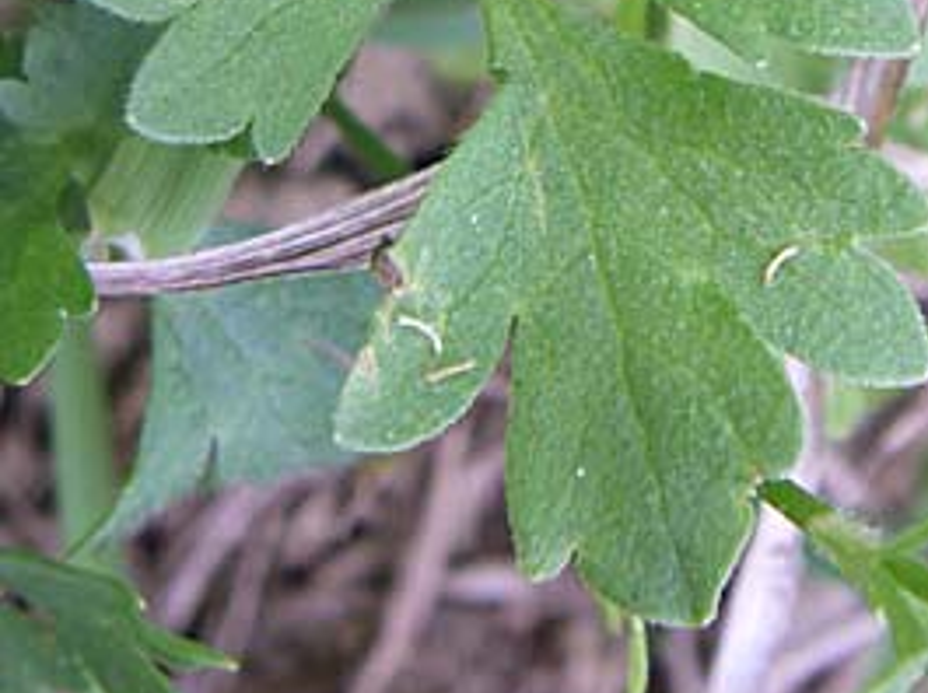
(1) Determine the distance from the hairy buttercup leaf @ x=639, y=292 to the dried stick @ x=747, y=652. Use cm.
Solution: 6.2
